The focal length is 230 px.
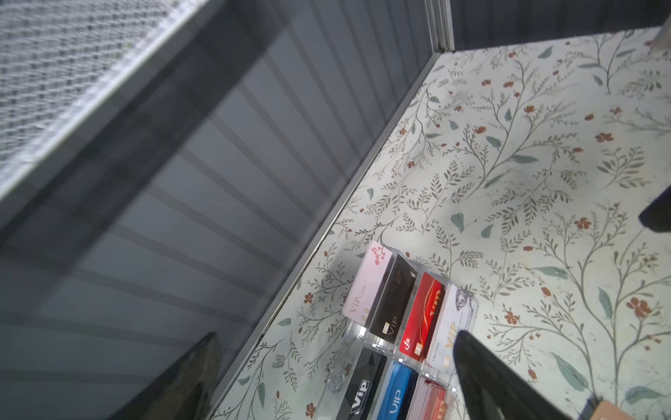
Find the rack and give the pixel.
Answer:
[335,380]

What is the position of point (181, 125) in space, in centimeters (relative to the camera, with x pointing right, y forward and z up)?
(-19.2, 29.4, 9.8)

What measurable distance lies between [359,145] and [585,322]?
1.409 ft

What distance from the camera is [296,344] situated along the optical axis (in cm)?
38.6

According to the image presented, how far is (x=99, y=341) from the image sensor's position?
0.300 meters

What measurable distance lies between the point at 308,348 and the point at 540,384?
11.32 inches

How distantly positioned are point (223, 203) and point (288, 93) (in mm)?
192

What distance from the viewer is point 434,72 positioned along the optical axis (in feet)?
1.813

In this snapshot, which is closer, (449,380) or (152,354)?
(449,380)

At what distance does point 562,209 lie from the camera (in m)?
0.302

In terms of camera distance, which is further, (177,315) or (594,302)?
(177,315)

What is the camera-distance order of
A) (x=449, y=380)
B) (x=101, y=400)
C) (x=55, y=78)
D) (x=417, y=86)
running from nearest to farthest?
1. (x=55, y=78)
2. (x=449, y=380)
3. (x=101, y=400)
4. (x=417, y=86)

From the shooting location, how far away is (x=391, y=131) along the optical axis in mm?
533

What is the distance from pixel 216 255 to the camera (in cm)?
37.4

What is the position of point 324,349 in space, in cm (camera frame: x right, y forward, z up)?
(-1.6, 36.1, -19.9)

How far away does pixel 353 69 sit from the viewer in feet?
1.489

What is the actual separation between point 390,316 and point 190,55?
37.2cm

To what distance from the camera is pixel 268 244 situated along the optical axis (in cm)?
43.7
